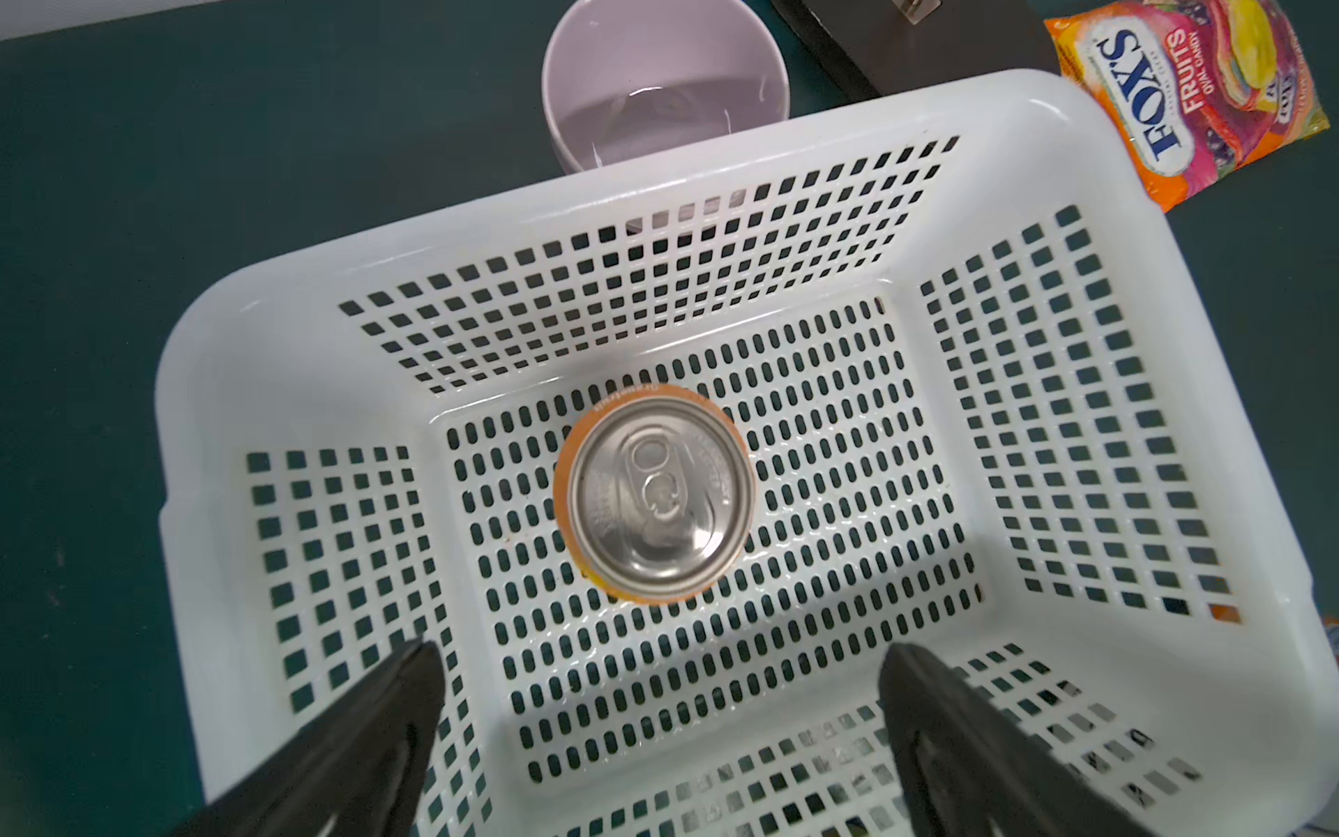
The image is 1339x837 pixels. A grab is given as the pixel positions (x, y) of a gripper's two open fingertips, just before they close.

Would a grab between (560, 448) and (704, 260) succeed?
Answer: No

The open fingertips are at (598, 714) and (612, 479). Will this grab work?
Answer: No

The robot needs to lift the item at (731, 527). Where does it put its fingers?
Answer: [[571, 591], [723, 391]]

